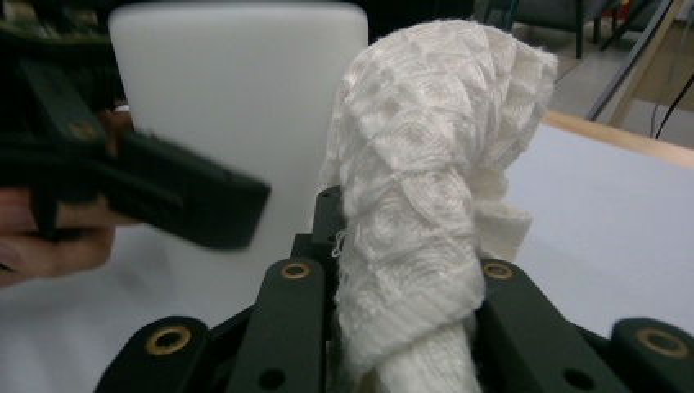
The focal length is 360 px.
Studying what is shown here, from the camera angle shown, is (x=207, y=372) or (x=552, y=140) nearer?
(x=207, y=372)

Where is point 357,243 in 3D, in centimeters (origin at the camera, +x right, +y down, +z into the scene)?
(0.2, 0.9, 6.8)

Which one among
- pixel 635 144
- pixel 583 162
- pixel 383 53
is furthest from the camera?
pixel 635 144

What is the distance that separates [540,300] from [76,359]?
0.717 feet

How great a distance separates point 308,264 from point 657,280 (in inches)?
9.77

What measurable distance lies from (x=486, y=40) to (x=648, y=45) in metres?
1.600

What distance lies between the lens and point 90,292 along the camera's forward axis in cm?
21.4

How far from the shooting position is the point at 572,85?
7.391 ft

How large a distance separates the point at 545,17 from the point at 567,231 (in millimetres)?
3053

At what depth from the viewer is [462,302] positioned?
6.0 cm

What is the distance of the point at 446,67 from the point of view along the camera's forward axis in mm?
78

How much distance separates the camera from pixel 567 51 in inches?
110.13

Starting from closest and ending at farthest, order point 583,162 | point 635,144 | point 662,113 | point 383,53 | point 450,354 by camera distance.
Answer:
1. point 450,354
2. point 383,53
3. point 583,162
4. point 635,144
5. point 662,113

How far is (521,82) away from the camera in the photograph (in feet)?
0.293

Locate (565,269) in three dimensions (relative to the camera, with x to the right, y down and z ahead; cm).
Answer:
(14.0, 4.7, 22.6)

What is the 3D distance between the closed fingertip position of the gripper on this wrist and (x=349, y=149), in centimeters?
3.7

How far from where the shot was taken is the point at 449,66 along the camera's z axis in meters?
0.078

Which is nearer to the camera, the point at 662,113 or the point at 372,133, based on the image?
the point at 372,133

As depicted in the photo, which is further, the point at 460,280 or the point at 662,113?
the point at 662,113

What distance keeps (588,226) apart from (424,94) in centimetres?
24.8

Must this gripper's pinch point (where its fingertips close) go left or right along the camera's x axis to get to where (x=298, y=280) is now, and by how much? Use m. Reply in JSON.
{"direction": "left", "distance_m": 0.018}

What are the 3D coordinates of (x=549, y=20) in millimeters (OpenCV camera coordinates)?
(1528, -1322, 2658)

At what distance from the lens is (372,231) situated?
6.6 cm

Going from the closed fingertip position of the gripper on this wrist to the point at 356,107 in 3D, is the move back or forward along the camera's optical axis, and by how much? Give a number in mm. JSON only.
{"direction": "back", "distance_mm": 31}

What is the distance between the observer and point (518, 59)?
9.0cm

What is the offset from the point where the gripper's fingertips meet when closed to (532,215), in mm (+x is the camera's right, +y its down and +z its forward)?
(131, 8, 154)

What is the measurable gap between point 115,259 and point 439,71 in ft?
0.797
